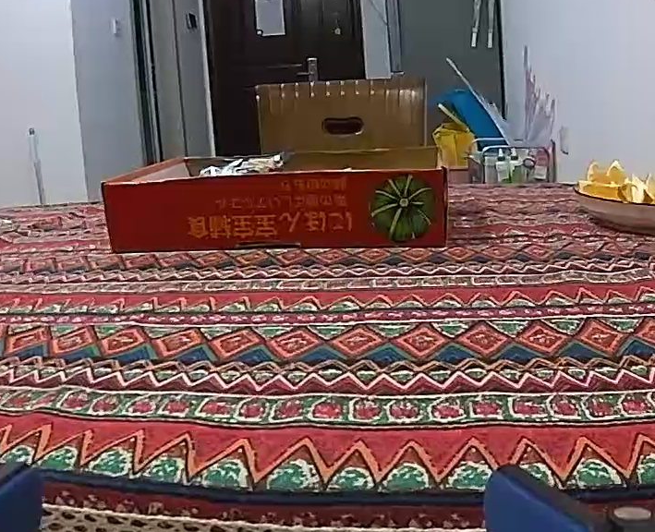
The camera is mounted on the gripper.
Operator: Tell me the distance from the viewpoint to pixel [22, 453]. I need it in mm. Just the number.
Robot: 264
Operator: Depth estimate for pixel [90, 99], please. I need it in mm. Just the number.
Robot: 3101
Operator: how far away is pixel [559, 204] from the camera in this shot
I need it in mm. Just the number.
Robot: 789
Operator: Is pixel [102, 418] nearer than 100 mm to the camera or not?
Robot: No.
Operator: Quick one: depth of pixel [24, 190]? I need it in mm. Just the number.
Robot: 3062
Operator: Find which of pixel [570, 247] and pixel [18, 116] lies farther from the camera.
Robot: pixel [18, 116]
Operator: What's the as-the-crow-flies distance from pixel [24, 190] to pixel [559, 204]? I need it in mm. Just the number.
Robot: 2866
